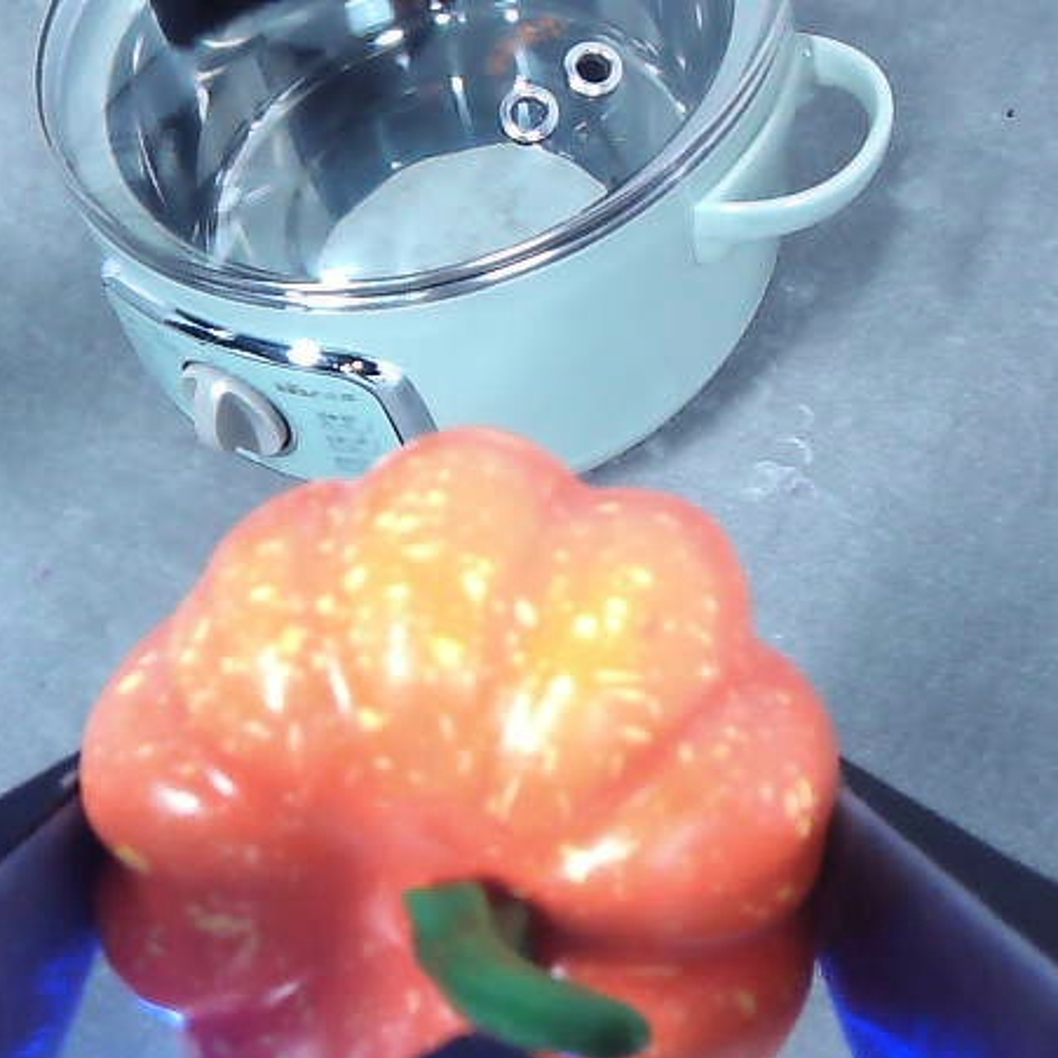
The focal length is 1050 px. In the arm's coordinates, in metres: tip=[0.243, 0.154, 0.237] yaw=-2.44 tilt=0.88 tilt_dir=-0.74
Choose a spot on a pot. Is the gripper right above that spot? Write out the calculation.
Pot: at (629, 355)
Going straight down, the gripper lands at: (456, 763)
Error right in the image ≈ 0.034 m
Error up in the image ≈ 0.175 m
Image right, in the arm's axes = (cos(yaw), sin(yaw)) = (cos(-2.44), sin(-2.44)) = (-0.764, -0.645)
Image up, in the arm's axes = (-sin(yaw), cos(yaw)) = (0.645, -0.764)
Move = error right × image right + error up × image up = 0.034 × (-0.764, -0.645) + 0.175 × (0.645, -0.764) = (0.087, -0.156) m
Goal = tip + move = (0.243, 0.154) + (0.087, -0.156) = (0.330, -0.002) m
Distance to move = √(0.087² + (-0.156)²) = 0.179 m
Lined up (within 0.02 m)? 0.179 ≥ 0.02, so no
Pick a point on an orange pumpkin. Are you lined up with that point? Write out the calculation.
Orange pumpkin: at (463, 681)
Going straight down, the gripper lands at: (456, 763)
Error right in the image ≈ 0.008 m
Error up in the image ≈ -0.008 m, ignoring height (the point only appears above the landing spot because of the viewpoint)
Image right, in the arm's axes = (cos(yaw), sin(yaw)) = (cos(-2.44), sin(-2.44)) = (-0.764, -0.645)
Image up, in the arm's axes = (-sin(yaw), cos(yaw)) = (0.645, -0.764)
Move = error right × image right + error up × image up = 0.008 × (-0.764, -0.645) + (-0.008) × (0.645, -0.764) = (-0.011, 0.001) m
Goal = tip + move = (0.243, 0.154) + (-0.011, 0.001) = (0.232, 0.155) m
Distance to move = √((-0.011)² + 0.001²) = 0.011 m
Lined up (within 0.02 m)? 0.011 < 0.02, so yes
